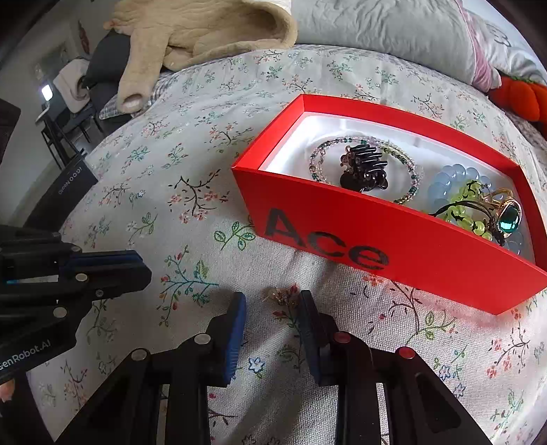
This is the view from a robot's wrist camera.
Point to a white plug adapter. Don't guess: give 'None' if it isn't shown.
None
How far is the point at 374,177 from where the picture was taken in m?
approx. 0.091 meters
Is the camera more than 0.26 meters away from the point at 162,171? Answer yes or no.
no
